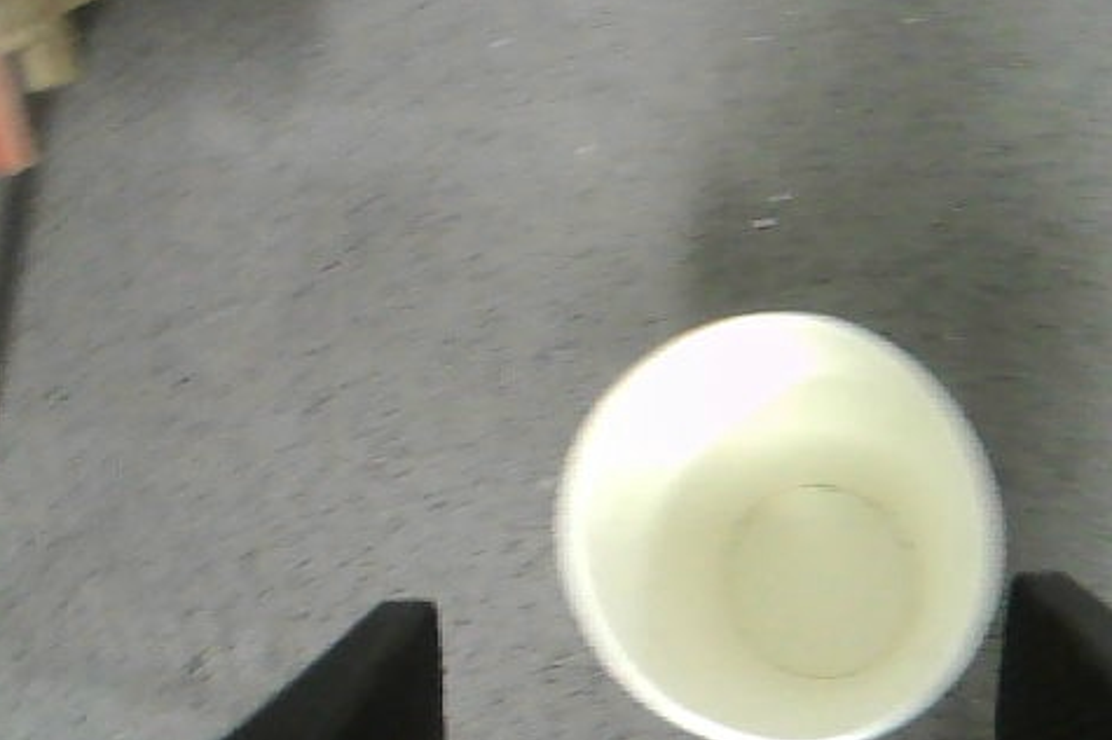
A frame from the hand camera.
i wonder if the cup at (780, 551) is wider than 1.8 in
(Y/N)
Y.
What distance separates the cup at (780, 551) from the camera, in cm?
36.1 cm.
